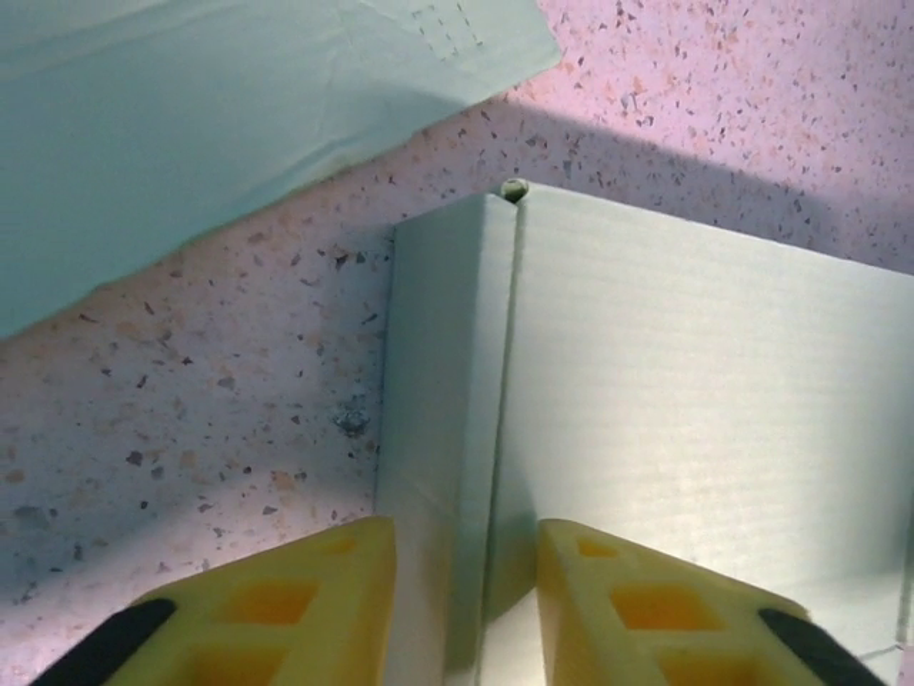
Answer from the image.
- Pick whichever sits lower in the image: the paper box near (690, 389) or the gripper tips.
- In the image, the gripper tips appear lower than the paper box near (690, 389).
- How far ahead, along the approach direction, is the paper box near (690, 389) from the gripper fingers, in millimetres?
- 24 mm forward.
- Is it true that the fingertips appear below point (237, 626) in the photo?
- No.
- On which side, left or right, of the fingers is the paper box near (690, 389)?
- Going by the photo, right.
